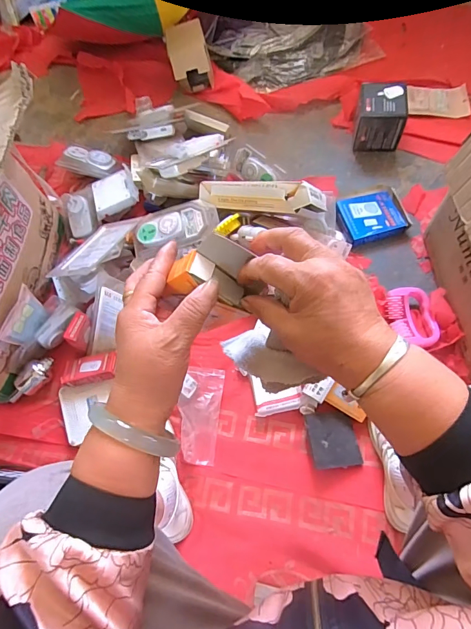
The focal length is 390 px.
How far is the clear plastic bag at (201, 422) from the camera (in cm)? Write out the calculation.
Opposite edges: (204, 368), (191, 465)
Physical size ≈ 18.9 cm
Size in the image = sqrt((204 - 191)^2 + (465 - 368)^2) = 98 px
Depth = focal length * physical size / size in the image = 390 * 18.9 / 98 = 75.2 cm
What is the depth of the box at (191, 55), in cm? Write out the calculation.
Opposite edges: (179, 23), (199, 92)
Physical size ≈ 20.0 cm
Size in the image = sqrt((199 - 179)^2 + (92 - 23)^2) = 72 px
Depth = focal length * physical size / size in the image = 390 * 20.0 / 72 = 108.3 cm
